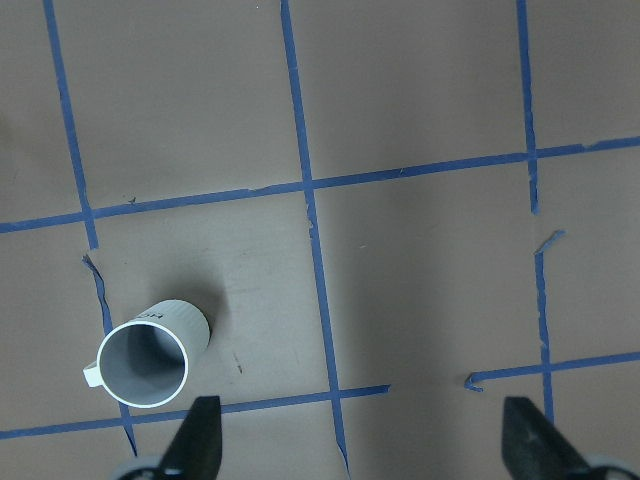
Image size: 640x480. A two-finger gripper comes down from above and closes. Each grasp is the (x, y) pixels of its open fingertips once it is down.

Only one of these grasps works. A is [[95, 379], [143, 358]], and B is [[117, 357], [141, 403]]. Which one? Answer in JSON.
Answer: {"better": "A", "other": "finger_hits_object"}

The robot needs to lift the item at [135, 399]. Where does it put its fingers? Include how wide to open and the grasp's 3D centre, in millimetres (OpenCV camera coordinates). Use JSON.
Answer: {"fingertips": [[150, 302], [197, 382]], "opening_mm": 90, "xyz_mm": [-143, 98, 448]}

